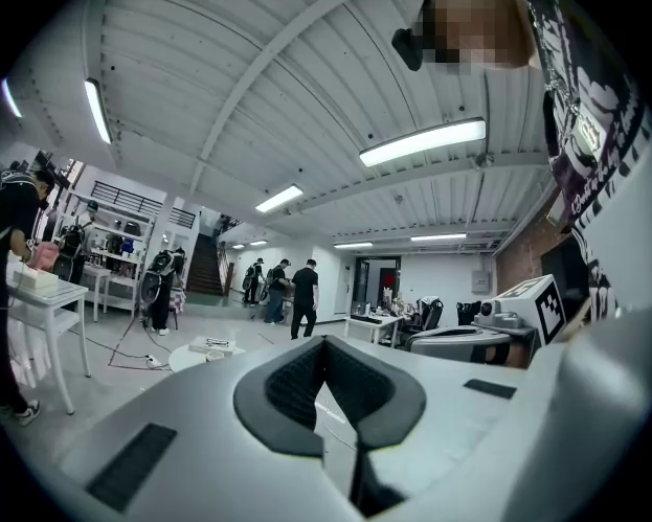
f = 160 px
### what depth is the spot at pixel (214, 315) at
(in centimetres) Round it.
324 centimetres

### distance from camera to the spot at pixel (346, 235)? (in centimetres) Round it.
473 centimetres

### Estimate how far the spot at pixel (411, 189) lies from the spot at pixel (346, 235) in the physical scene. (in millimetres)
2610 millimetres

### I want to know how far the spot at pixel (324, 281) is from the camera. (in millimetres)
4859 millimetres

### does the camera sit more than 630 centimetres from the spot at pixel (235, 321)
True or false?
false

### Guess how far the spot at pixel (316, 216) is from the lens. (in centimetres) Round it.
376 centimetres

